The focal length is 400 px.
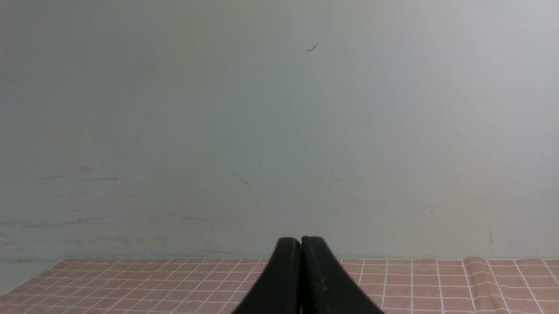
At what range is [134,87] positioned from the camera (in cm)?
56.1

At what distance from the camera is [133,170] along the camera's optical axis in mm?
596

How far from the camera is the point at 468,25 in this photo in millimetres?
452

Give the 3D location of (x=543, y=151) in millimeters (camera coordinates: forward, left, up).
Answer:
(470, -302, 14)

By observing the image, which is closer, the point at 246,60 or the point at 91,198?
the point at 246,60

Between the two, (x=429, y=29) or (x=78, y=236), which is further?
(x=78, y=236)

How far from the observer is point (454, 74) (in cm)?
46.8

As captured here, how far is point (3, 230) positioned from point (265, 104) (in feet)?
1.724

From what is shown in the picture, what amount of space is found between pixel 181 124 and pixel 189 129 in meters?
0.013

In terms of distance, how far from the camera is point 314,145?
0.527 meters

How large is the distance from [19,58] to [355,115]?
502mm

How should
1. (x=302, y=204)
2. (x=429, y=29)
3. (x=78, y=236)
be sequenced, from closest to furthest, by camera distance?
(x=429, y=29), (x=302, y=204), (x=78, y=236)

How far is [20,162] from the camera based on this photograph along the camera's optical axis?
25.09 inches

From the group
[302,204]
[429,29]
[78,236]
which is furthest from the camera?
[78,236]

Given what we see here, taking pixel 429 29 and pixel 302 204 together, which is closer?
pixel 429 29

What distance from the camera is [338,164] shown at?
527mm

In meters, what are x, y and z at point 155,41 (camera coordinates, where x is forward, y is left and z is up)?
(0.538, 0.179, 0.166)

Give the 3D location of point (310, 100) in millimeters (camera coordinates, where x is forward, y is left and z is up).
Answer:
(512, -29, 83)

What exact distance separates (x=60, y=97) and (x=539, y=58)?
63.7cm

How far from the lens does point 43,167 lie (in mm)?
630

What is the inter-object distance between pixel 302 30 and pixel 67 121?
38.0 cm

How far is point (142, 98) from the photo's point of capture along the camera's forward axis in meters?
0.563

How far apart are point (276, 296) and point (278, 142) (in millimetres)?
459
